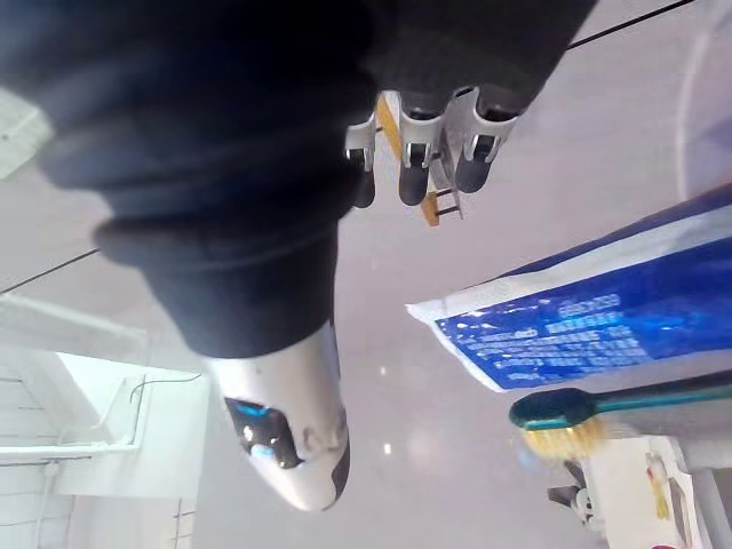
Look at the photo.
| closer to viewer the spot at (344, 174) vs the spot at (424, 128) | The spot at (344, 174). |
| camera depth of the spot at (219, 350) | 74 millimetres. |
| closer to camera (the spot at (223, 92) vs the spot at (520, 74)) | The spot at (223, 92). |
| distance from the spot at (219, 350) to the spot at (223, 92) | 50 millimetres. |
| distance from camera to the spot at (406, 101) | 131 millimetres. |
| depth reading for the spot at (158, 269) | 62 millimetres. |
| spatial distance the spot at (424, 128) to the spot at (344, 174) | 103 millimetres. |
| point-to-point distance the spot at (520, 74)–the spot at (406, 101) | 63 millimetres. |
